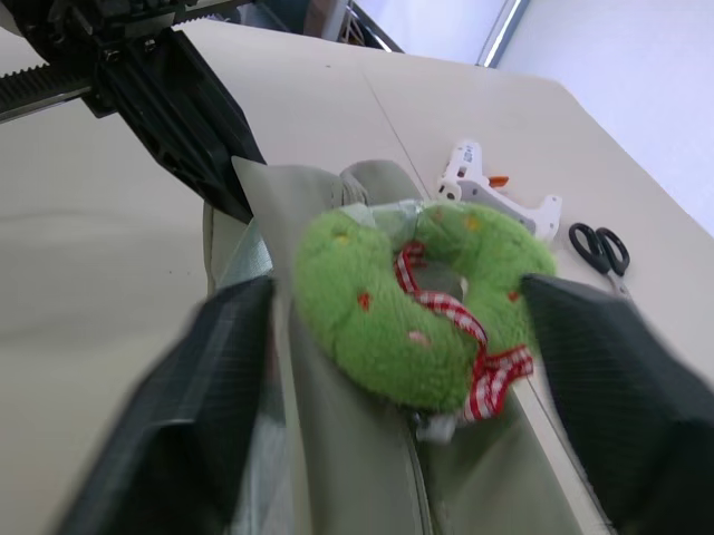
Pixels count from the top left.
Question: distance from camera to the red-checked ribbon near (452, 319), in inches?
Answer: Roughly 4.4 inches.

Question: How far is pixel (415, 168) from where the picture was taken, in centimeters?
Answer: Roughly 45.7 centimeters.

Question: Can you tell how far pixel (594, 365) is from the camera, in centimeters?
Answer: Roughly 7.3 centimeters.

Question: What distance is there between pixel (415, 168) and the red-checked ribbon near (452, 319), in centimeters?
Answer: Roughly 36.6 centimeters.

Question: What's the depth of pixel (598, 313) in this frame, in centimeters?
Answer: Roughly 7.5 centimeters.

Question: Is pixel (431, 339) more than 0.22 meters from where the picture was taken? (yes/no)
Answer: No.

